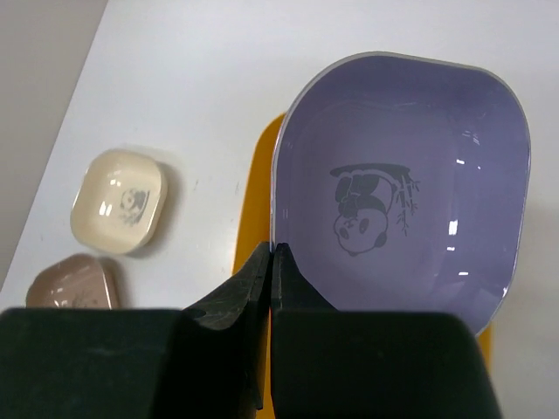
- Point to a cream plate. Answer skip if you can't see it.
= <120, 201>
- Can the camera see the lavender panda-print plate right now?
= Yes.
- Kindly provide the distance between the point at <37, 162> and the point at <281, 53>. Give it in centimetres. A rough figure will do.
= 44
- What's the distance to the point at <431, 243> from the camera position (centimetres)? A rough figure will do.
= 18
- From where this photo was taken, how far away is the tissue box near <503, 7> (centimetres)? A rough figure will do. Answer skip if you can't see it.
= skip
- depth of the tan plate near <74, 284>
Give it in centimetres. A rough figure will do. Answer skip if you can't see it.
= 50
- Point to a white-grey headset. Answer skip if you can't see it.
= skip
